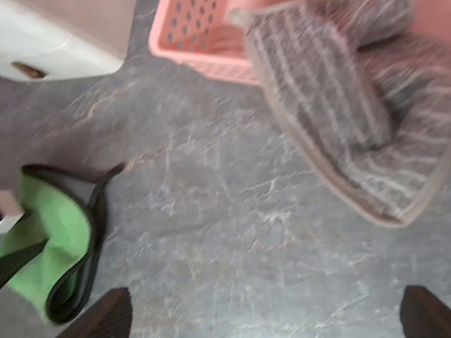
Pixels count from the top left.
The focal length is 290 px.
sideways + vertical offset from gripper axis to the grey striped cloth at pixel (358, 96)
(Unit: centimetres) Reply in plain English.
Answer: The alignment correction needed for the grey striped cloth at pixel (358, 96) in the gripper frame is 5.8 cm right and 3.1 cm up.
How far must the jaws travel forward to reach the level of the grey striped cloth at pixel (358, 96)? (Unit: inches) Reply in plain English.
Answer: In the pointing direction, the distance still to close between the jaws and the grey striped cloth at pixel (358, 96) is 4.3 in.
